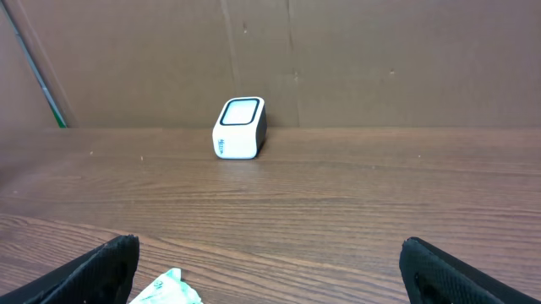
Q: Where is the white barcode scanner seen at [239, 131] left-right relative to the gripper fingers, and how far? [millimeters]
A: 57 left
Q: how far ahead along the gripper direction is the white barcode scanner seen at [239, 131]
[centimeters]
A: 41.5
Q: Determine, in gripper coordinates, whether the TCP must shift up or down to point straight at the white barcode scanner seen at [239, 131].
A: down
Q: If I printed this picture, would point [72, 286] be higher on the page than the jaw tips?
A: no
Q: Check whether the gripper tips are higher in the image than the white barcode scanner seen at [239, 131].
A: no
